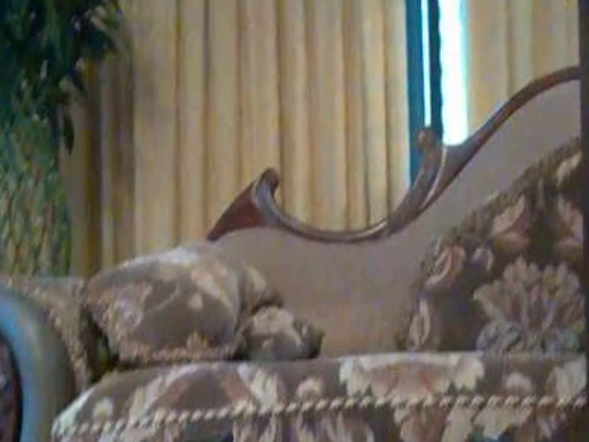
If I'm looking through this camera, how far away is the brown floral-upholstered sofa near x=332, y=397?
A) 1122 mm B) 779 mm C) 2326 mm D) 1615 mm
B) 779 mm
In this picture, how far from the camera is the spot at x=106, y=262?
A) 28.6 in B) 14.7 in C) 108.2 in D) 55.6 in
C) 108.2 in
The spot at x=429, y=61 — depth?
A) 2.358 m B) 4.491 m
A) 2.358 m
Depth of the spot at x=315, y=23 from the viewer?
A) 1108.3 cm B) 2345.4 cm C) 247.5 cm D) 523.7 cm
C) 247.5 cm
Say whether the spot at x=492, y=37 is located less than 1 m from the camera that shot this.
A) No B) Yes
A) No
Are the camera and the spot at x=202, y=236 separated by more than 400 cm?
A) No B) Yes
A) No
